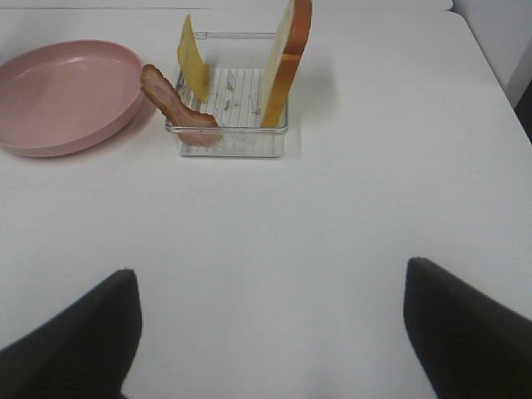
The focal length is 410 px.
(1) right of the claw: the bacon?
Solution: no
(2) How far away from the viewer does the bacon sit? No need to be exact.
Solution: 0.43 m
